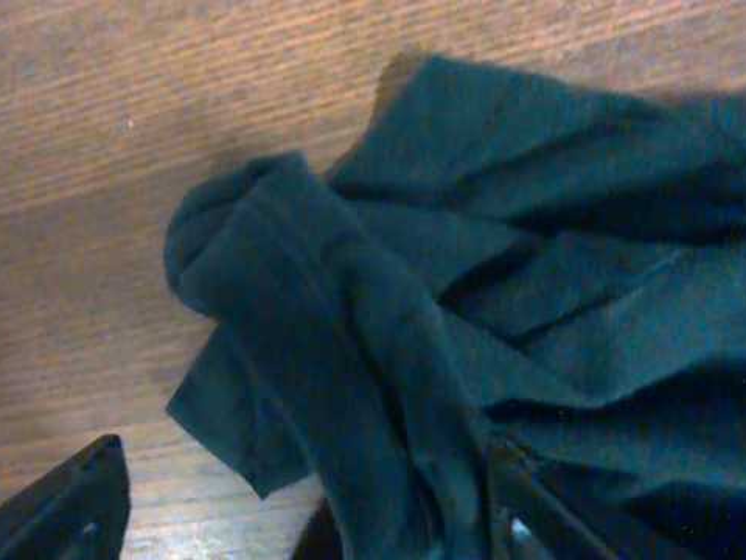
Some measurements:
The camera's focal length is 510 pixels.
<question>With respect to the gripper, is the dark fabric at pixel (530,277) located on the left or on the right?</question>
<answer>right</answer>
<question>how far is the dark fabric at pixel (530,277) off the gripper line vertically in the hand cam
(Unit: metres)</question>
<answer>0.019 metres up</answer>
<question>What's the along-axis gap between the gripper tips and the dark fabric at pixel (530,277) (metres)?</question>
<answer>0.040 metres</answer>
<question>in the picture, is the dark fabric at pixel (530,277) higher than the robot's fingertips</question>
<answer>yes</answer>
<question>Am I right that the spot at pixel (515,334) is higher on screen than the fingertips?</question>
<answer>yes</answer>
